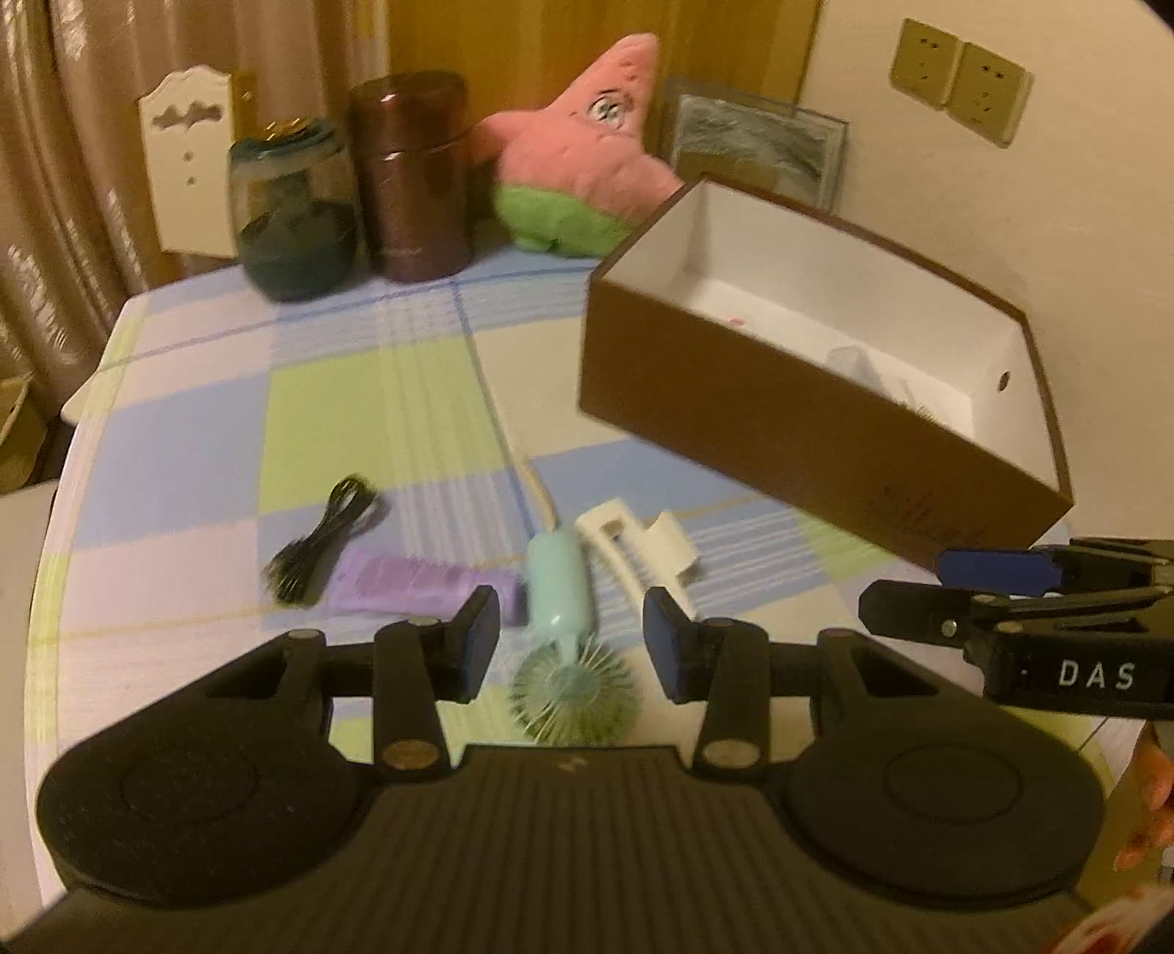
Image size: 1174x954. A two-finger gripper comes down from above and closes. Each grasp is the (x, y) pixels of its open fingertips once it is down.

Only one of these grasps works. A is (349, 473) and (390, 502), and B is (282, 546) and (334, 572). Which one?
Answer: B

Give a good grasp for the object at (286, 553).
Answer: [[305, 531], [346, 555]]

